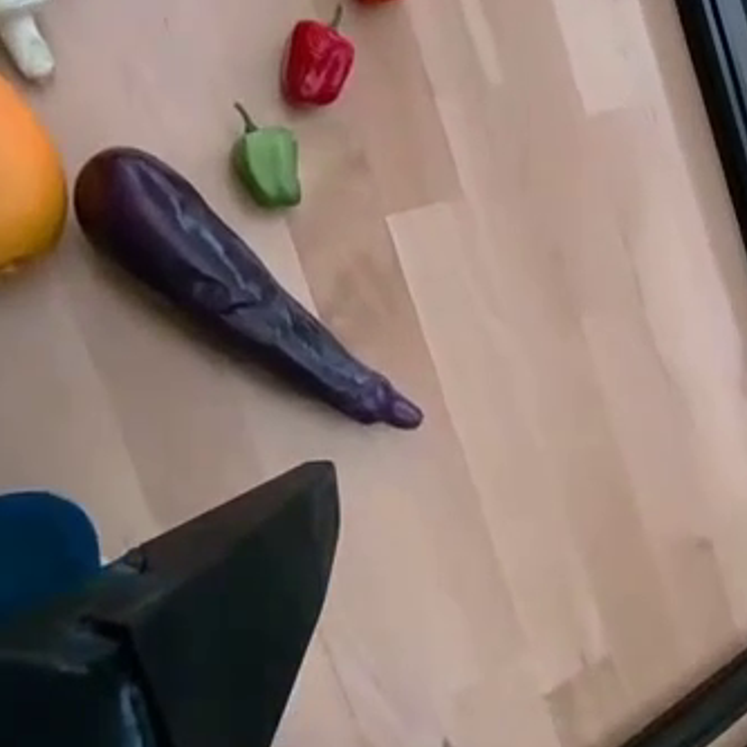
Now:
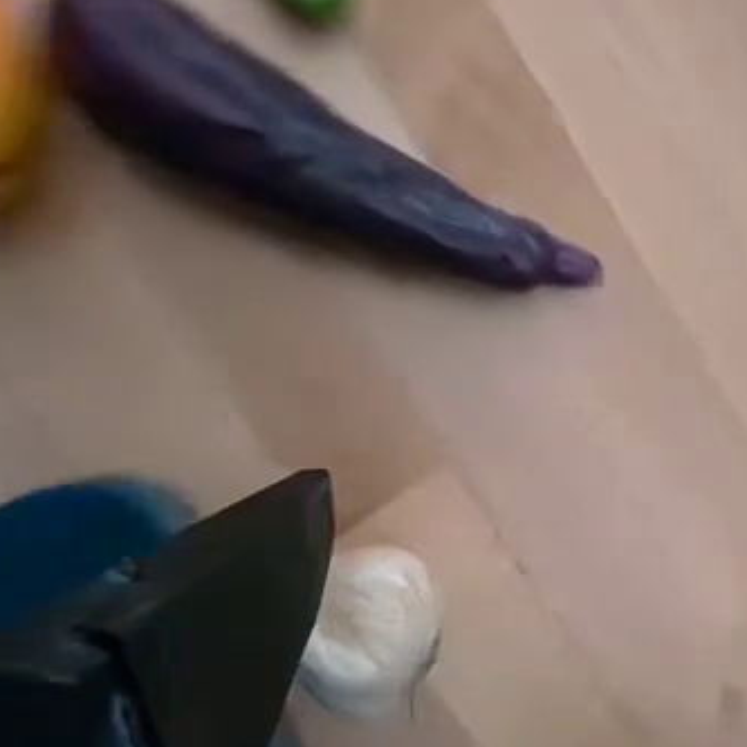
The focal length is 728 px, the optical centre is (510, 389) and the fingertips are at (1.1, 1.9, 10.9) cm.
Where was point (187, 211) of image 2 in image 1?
[134, 311]
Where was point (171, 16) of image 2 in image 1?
[178, 190]
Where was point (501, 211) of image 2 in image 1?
[364, 365]
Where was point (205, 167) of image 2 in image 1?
[174, 295]
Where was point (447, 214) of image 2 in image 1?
[329, 361]
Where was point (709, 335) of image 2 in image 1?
[486, 482]
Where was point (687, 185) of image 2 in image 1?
[491, 375]
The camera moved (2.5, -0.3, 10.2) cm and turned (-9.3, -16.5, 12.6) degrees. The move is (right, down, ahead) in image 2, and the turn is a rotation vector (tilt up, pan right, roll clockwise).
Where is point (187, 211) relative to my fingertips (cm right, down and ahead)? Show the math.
Same point in image 1: (134, 311)
Lens distortion: small
Without the rotation = (134, 311) rotated by (9.3, 16.5, -12.6) degrees = (345, 259)
Parallax in x = 345 - 187 = 158 px
Pixels from centre = 345 - 510 = -165 px
Depth = (focal length * move right - pixels from centre * move ahead) / parallax = (728 * 2.5 - (-165) * 10.2) / 158 = (1820 - (-1683)) / 158 = 3503 / 158 = 22.2 cm
Right of the camera = (x - centre x) * depth / focal length = (187 - 510) * 22.2 / 728 = -9.8 cm
Down from the camera = (y - centre y) * depth / focal length = (211 - 389) * 22.2 / 728 = -5.4 cm
Offset = (right, down, depth) - fingertips = (-9.8, -5.4, 22.2) - (1.1, 1.9, 10.9) = (-10.9, -7.3, 11.3) cm
Between the fingers? no
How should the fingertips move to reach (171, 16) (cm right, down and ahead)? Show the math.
Same point in image 1: (178, 190)
Lens distortion: small
Without the rotation = (178, 190) rotated by (9.3, 16.5, -12.6) degrees = (351, 135)
Parallax in x = 351 - 171 = 180 px
Pixels from centre = 351 - 510 = -159 px
Depth = (focal length * move right - pixels from centre * move ahead) / parallax = (728 * 2.5 - (-159) * 10.2) / 180 = (1820 - (-1621.8)) / 180 = 3441.8 / 180 = 19.1 cm
Right of the camera: about -9.0 cm
Down from the camera: about -9.9 cm
Offset = (right, down, depth) - fingertips = (-9.0, -9.9, 19.1) - (1.1, 1.9, 10.9) = (-10.1, -11.8, 8.2) cm
Between the fingers? no
